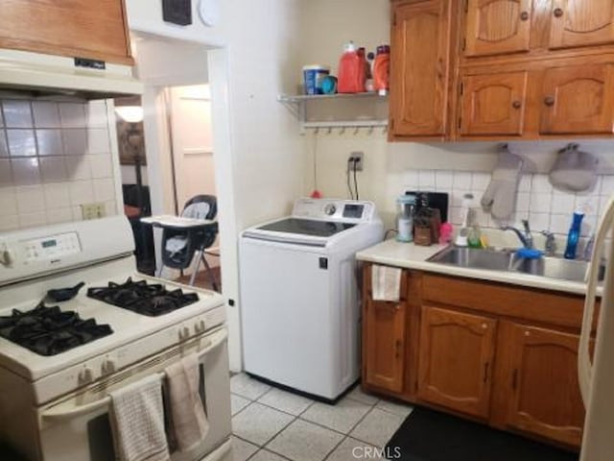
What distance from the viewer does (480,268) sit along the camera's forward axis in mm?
2238

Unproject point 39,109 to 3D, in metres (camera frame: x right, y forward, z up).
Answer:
(-1.04, 1.80, 0.47)

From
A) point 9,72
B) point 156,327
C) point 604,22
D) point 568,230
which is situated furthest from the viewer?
point 568,230

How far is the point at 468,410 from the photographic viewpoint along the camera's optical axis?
2262 mm

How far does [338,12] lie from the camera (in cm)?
292

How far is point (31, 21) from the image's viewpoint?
57.3 inches

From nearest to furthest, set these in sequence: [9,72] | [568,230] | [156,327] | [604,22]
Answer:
[9,72], [156,327], [604,22], [568,230]

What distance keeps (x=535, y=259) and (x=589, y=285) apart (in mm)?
1436

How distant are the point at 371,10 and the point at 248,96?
911 millimetres

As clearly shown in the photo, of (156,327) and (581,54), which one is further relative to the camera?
(581,54)

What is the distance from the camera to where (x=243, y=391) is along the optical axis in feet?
8.90

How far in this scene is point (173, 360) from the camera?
5.16ft

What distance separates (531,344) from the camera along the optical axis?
2.04m

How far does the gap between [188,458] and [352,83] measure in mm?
2040

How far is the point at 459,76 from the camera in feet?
7.39

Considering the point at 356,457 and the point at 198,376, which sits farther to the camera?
the point at 356,457

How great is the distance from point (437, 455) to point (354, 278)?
961 mm

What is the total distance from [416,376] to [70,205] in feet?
6.03

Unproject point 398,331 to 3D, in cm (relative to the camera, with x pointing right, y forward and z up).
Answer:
(47, 240, -52)

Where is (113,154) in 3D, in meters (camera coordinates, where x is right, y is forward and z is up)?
(-0.87, 2.09, 0.34)

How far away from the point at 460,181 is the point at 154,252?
302 centimetres

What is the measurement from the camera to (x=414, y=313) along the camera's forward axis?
234 cm

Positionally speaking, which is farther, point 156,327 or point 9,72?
point 156,327
